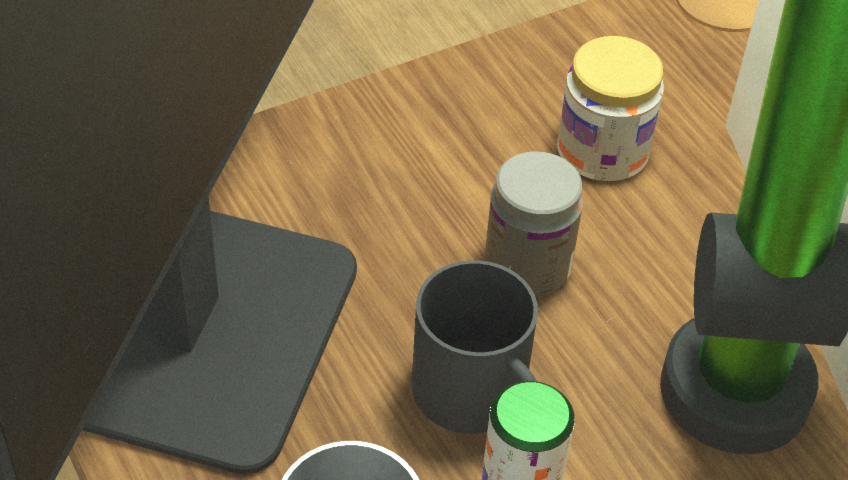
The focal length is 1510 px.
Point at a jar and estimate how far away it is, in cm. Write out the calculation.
Position in the image: (535, 219)
Endpoints: (489, 215), (577, 230)
Span in the image = √((577 − 489)² + (230 − 215)²) = 89 px
True span ≈ 6.6 cm
Depth = focal length × true span / span in the image = 1510 × 6.6 / 89 = 112.0 cm
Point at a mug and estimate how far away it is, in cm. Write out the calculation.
Position in the image: (470, 323)
Endpoints: (473, 433), (476, 260)
Span in the image = √((476 − 473)² + (433 − 260)²) = 173 px
True span ≈ 12.5 cm
Depth = focal length × true span / span in the image = 1510 × 12.5 / 173 = 109.1 cm
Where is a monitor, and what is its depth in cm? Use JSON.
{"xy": [134, 206], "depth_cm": 89.7}
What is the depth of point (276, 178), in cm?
124.6
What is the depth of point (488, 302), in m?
1.102
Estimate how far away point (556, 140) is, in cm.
128.8
